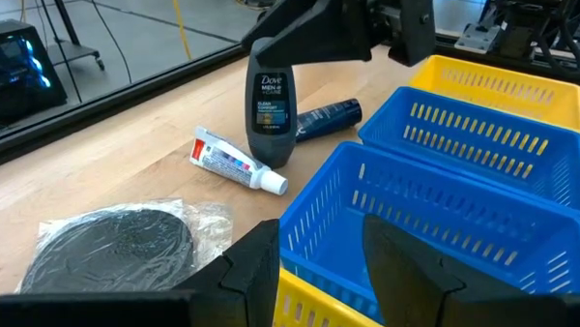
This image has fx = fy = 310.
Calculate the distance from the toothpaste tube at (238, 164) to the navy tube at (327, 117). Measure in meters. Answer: 0.118 meters
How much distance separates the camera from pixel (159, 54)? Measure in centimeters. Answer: 294.8 centimeters
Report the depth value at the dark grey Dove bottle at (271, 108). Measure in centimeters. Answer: 25.9 centimeters
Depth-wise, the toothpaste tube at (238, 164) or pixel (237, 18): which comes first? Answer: the toothpaste tube at (238, 164)
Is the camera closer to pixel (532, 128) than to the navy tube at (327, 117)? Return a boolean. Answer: true
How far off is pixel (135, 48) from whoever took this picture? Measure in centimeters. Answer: 306.1 centimeters
